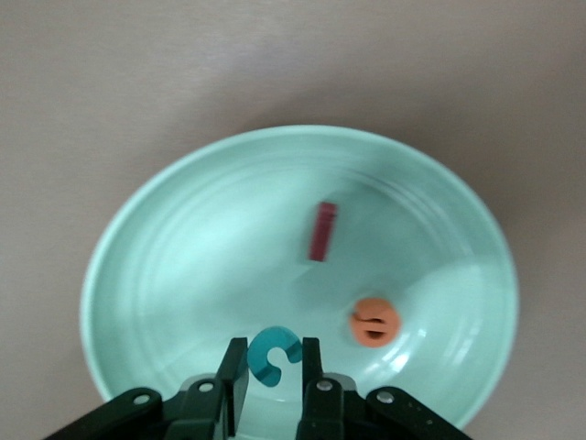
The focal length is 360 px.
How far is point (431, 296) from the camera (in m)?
0.178
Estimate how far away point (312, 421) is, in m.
0.092
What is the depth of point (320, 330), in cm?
18.5
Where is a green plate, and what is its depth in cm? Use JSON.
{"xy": [183, 276], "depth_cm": 17.2}
